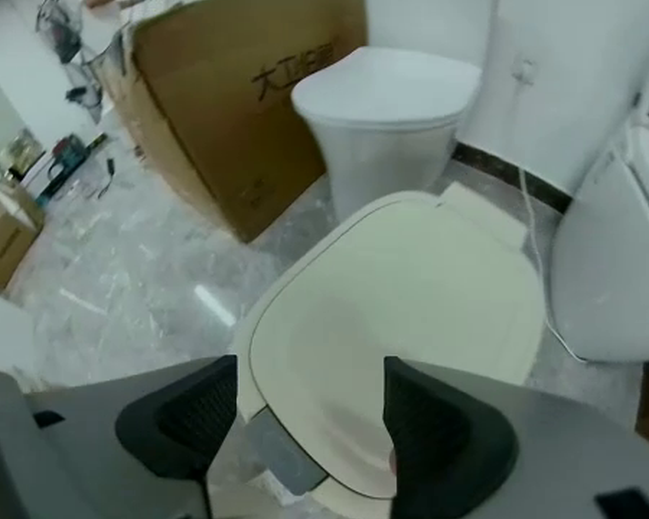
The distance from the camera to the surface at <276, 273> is 65.2 centimetres.
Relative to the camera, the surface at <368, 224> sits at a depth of 20.8 centimetres.
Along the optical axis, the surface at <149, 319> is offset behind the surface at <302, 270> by 40.7 centimetres.
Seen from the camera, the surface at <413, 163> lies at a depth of 37.7 centimetres.
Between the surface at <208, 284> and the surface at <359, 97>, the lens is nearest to the surface at <359, 97>.
